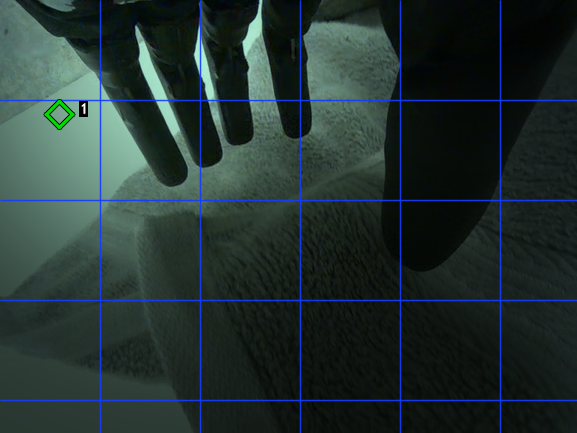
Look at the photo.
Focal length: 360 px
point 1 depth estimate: 50.7 cm.
